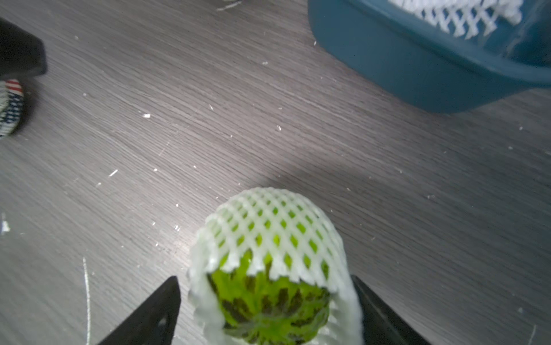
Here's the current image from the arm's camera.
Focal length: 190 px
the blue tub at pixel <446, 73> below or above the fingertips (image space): Above.
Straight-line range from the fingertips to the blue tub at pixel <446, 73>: 0.124 meters.
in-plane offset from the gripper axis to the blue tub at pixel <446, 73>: 0.081 meters right, then 0.087 meters up.
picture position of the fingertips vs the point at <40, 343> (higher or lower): Higher.
